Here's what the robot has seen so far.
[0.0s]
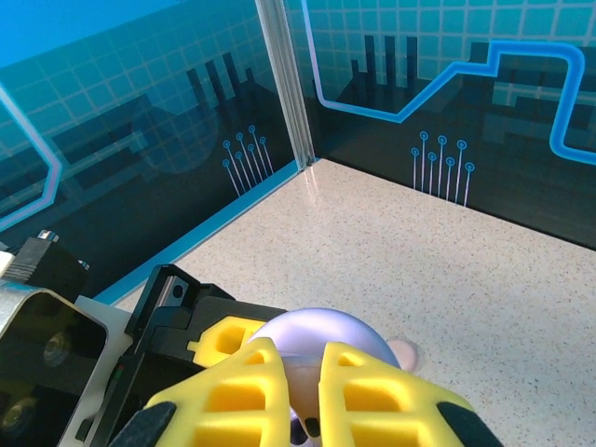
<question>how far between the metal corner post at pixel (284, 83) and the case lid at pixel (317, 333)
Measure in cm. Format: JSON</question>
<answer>{"value_cm": 82.4}</answer>
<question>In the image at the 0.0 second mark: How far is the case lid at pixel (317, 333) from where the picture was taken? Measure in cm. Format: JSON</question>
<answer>{"value_cm": 9.8}</answer>
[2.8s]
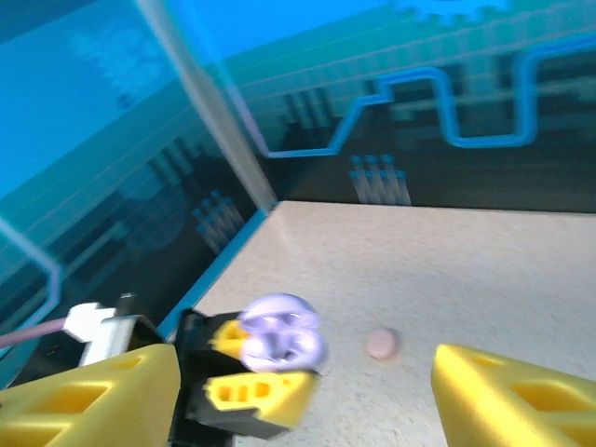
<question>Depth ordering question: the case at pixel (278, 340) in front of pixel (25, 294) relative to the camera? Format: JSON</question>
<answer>{"value": true}</answer>
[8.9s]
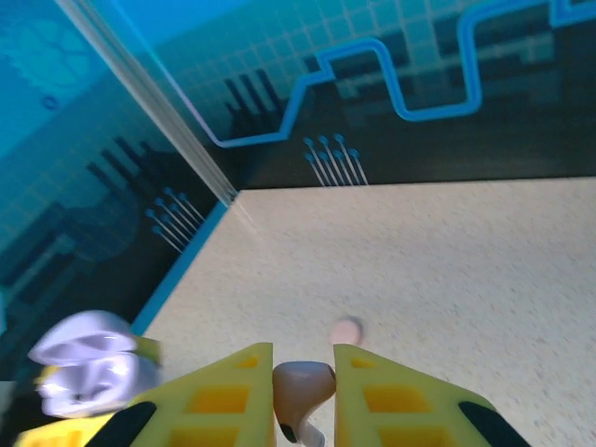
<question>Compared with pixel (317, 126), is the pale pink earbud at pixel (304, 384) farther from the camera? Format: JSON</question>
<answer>{"value": false}</answer>
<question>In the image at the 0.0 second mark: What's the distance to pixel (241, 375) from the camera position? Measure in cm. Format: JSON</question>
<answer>{"value_cm": 7.3}</answer>
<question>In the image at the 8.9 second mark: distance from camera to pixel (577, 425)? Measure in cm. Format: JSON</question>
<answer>{"value_cm": 37.5}</answer>
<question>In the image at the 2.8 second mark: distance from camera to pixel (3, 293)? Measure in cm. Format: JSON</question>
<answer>{"value_cm": 63.3}</answer>
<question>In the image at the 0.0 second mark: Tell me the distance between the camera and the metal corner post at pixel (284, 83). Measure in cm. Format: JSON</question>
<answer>{"value_cm": 83.9}</answer>
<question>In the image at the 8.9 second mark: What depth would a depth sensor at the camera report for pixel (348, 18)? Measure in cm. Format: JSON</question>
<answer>{"value_cm": 53.7}</answer>
